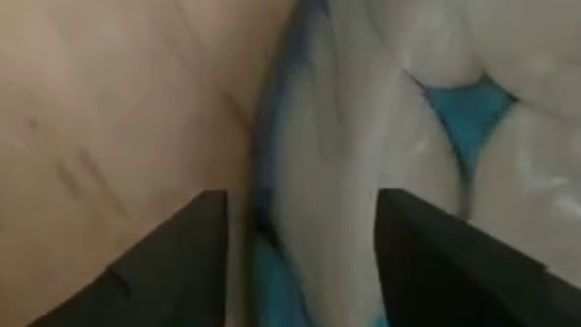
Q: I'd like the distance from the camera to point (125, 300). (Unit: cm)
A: Approximately 6.6cm.
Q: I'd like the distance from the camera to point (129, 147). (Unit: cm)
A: Approximately 12.0cm.
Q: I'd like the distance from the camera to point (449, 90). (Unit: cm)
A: Approximately 14.4cm.
